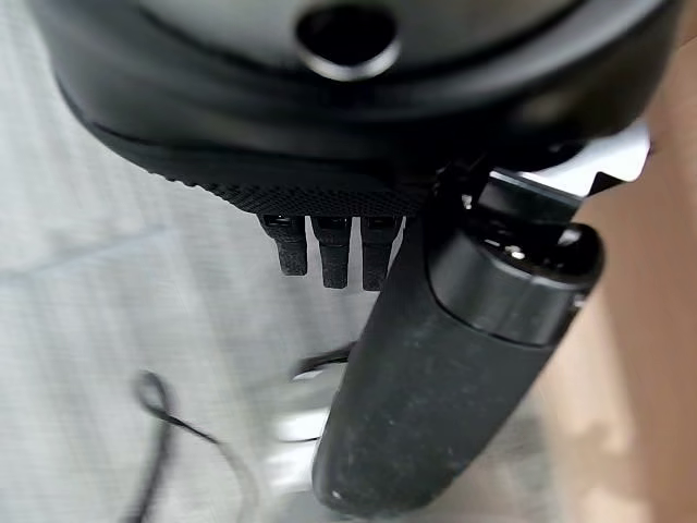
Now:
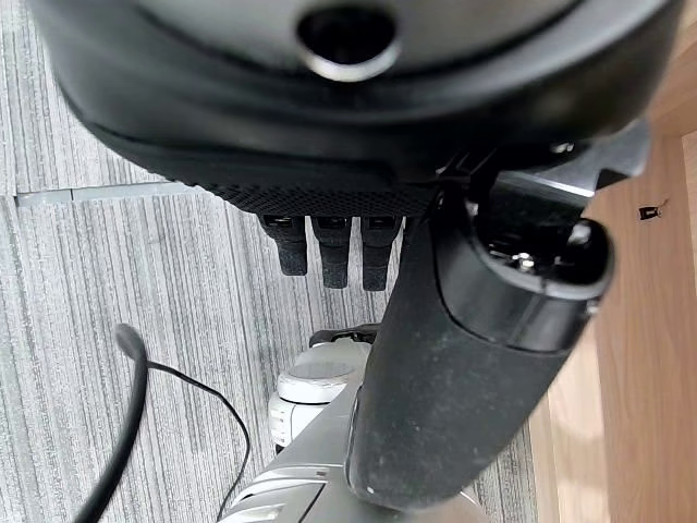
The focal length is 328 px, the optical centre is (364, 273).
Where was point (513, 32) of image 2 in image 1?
on the gripper
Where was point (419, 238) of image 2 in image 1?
on the gripper
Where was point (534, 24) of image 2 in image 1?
on the gripper
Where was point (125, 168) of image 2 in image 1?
[58, 236]
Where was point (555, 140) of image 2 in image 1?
on the gripper
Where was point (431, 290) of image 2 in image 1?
on the gripper
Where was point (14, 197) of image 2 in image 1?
out of view
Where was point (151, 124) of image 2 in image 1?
on the gripper
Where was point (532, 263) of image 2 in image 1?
on the gripper
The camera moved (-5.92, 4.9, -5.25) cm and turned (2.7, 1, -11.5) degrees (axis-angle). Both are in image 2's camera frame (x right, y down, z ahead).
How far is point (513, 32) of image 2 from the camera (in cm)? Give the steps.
Match in image 1: it moves with the camera, so can't triangulate
Estimated depth ≈ 4.5 cm
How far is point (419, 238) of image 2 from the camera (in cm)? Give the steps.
Match in image 1: it moves with the camera, so can't triangulate
Estimated depth ≈ 8.1 cm
